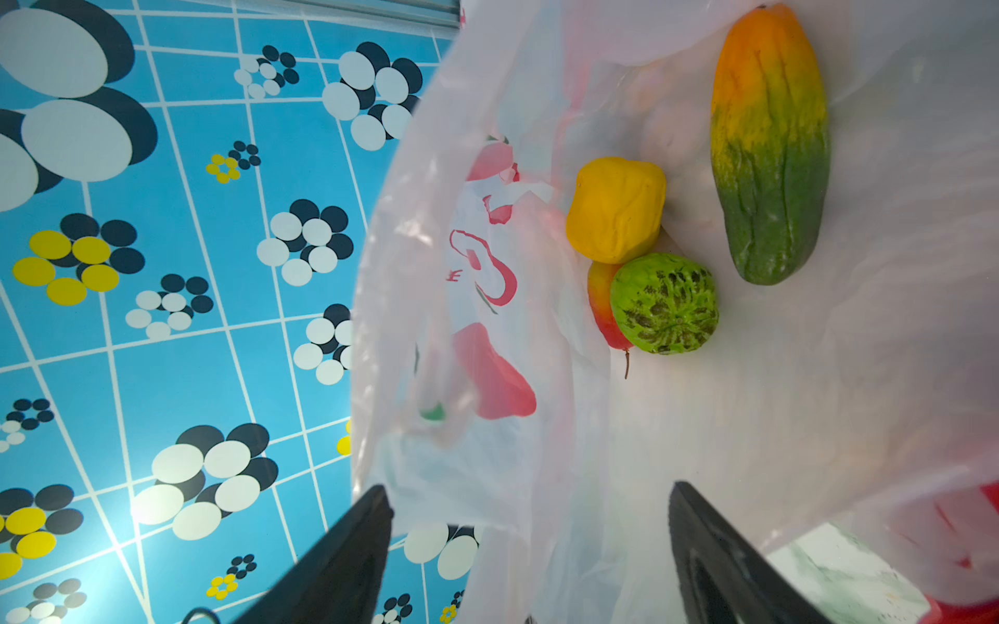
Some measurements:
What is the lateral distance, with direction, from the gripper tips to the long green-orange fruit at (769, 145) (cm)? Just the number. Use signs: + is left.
-12.4
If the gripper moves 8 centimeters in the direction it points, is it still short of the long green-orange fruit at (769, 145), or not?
yes
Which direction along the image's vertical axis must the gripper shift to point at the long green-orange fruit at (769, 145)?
up
